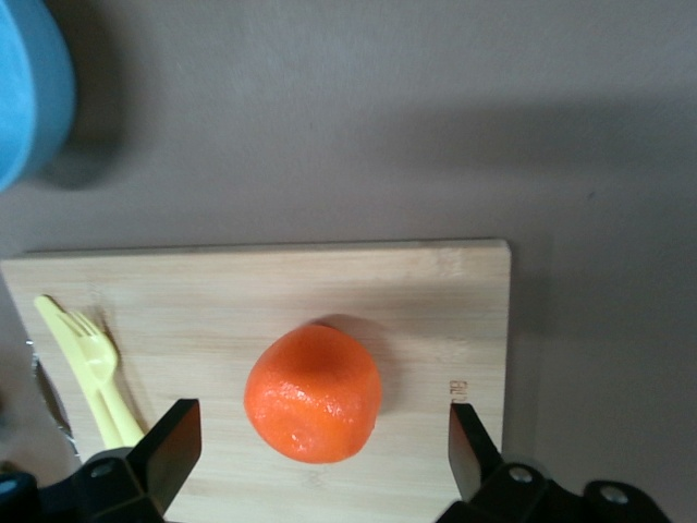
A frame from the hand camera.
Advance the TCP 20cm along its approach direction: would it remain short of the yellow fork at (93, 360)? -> no
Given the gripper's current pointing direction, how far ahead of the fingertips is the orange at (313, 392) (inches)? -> 1.7
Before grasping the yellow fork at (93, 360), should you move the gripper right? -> no
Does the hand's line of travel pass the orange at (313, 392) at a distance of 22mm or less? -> yes
